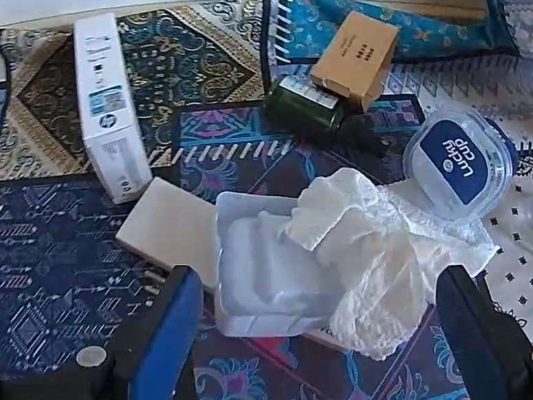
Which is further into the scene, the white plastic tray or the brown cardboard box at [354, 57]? The brown cardboard box.
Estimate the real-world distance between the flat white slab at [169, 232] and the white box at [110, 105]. 8.2 centimetres.
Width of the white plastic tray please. 5.2 centimetres.
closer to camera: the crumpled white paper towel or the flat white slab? The crumpled white paper towel.
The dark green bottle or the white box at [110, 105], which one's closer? The white box.
